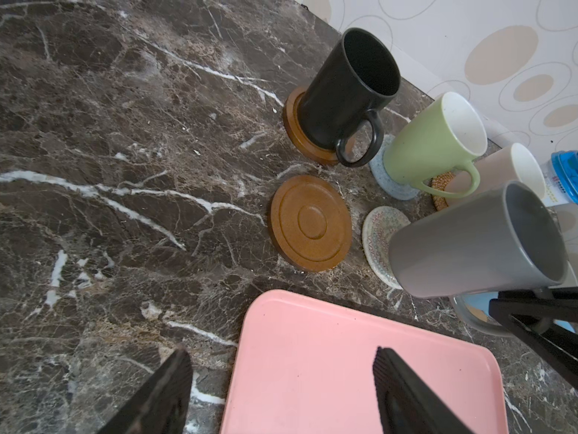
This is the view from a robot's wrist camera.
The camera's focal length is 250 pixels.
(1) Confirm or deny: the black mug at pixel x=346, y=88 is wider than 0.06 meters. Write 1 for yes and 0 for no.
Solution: 1
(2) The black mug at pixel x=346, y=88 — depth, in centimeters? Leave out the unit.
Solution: 25.5
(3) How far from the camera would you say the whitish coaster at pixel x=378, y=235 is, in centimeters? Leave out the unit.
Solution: 33.4
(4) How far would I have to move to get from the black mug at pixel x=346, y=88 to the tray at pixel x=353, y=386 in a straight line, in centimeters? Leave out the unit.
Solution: 29.0
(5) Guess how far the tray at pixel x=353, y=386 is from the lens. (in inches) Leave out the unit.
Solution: 10.4
